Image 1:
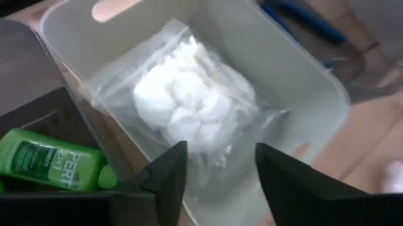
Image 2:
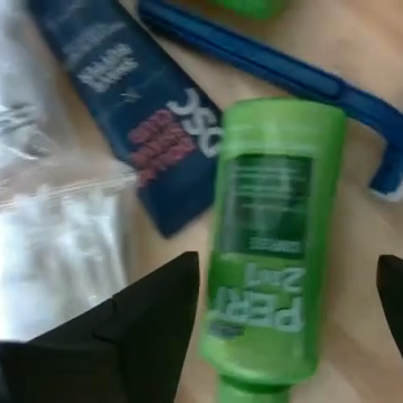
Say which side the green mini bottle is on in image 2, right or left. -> right
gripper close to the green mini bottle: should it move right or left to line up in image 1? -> left
